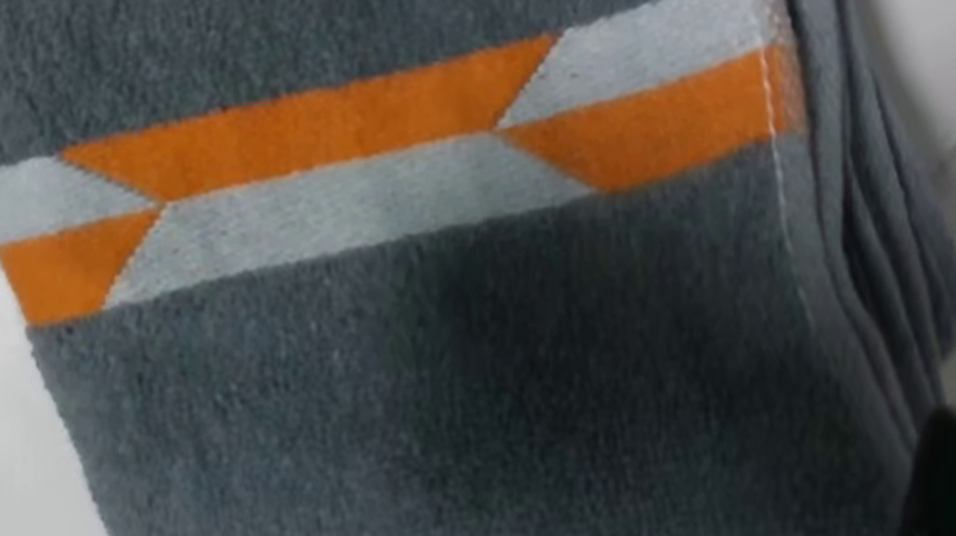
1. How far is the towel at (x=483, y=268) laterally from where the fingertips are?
1.6cm to the right.
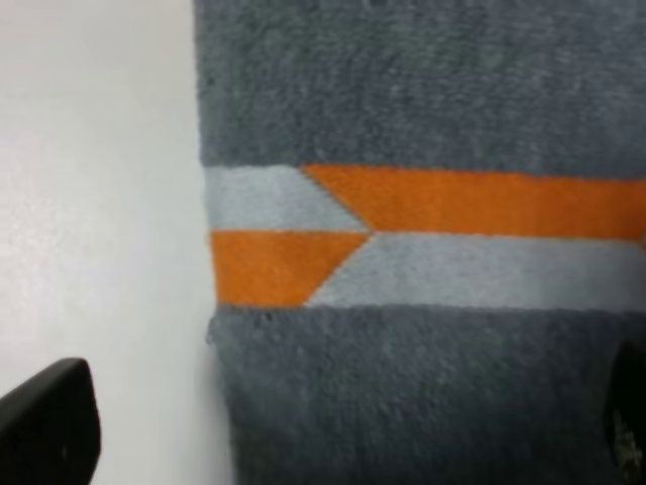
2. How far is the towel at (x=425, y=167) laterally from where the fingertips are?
2.0cm to the right.
